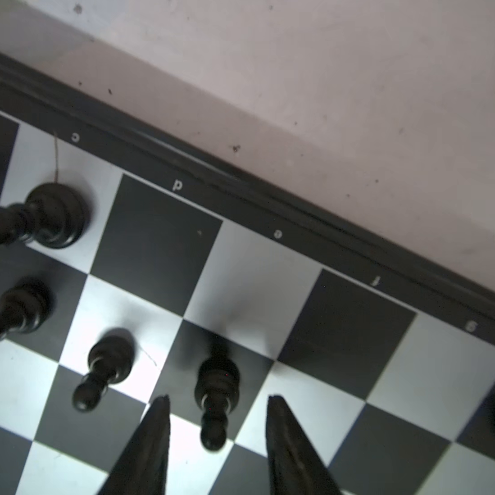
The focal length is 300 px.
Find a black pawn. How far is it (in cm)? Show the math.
Pixel: (110, 356)
Endpoints: (89, 367), (122, 380)
Span in the image = sqrt((122 - 89)^2 + (380 - 367)^2) = 35 px
Real span ≈ 1.2 cm
Distance = focal length * real span / span in the image = 300 * 1.2 / 35 = 10.3 cm
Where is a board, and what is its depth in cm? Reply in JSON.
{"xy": [203, 261], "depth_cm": 10.2}
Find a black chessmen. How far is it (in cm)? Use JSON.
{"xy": [50, 220], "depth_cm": 8.8}
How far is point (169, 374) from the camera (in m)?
0.111
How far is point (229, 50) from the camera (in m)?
0.108
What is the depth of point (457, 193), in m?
0.113
